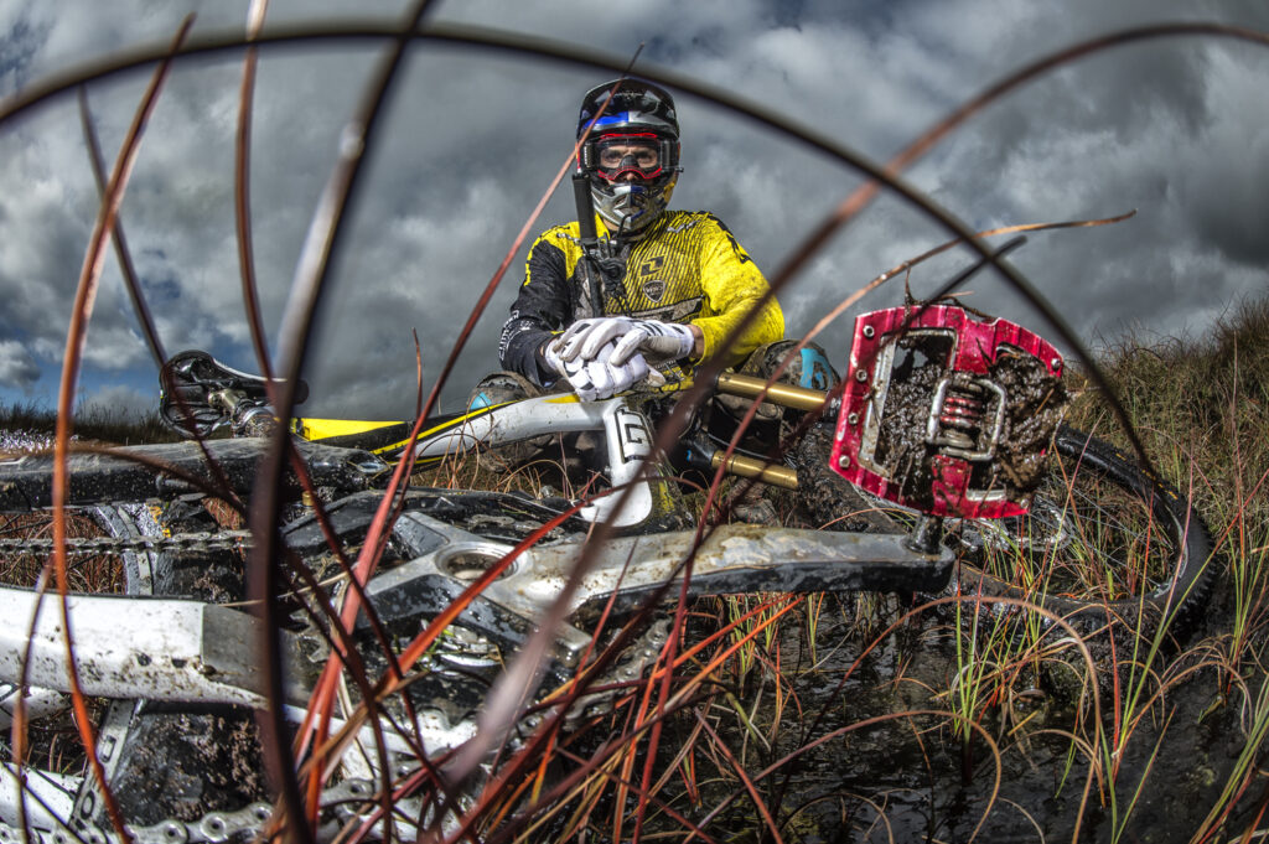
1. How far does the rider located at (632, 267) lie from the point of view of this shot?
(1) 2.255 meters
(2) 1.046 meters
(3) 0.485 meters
1
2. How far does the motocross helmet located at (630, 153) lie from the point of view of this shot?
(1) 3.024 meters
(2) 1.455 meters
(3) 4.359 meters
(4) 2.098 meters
4
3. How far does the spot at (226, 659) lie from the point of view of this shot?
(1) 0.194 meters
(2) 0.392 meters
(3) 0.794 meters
3
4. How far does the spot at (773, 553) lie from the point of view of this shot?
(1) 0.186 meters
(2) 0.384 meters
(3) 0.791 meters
3
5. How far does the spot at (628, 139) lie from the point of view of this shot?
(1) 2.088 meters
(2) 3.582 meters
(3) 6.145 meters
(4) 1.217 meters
1
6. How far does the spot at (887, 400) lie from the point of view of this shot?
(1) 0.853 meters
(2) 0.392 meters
1
